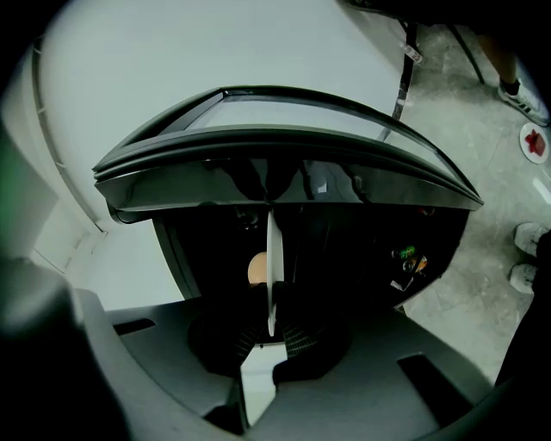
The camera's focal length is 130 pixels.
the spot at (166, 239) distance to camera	12.9 cm
